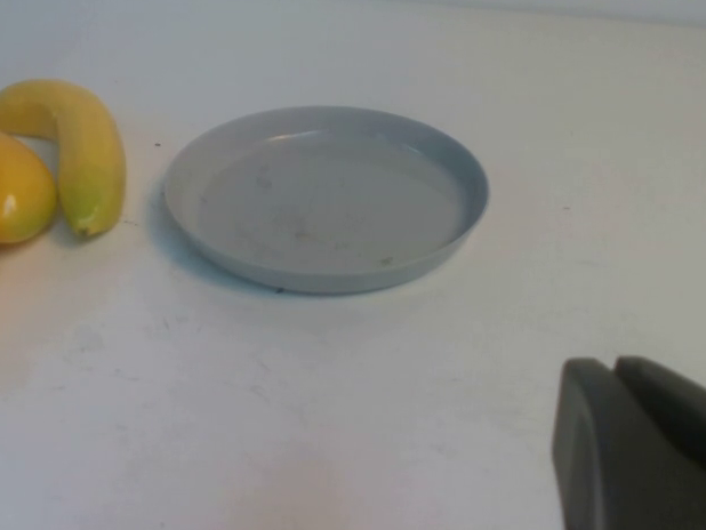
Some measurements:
**Question:** From the camera, how far is the banana @ (88, 143)?
**Answer:** 15.9 in

**Question:** distance from the fruit @ (11, 191) to the grey plate @ (331, 275)?
**Answer:** 6.7 in

**Question:** distance camera the grey plate @ (331, 275)
**Answer:** 13.7 in

**Question:** As seen in the photo, which lies farther from the camera: the fruit @ (11, 191) or the surface at (620, 463)?
**Answer:** the fruit @ (11, 191)

**Question:** Estimate the distance between the camera and the surface at (467, 289).
**Answer:** 14.6 in

**Question:** i need the depth for the surface at (428, 282)
**Answer:** 14.7 in

**Question:** Camera-to-surface at (599, 275) range?
**Answer:** 15.1 in

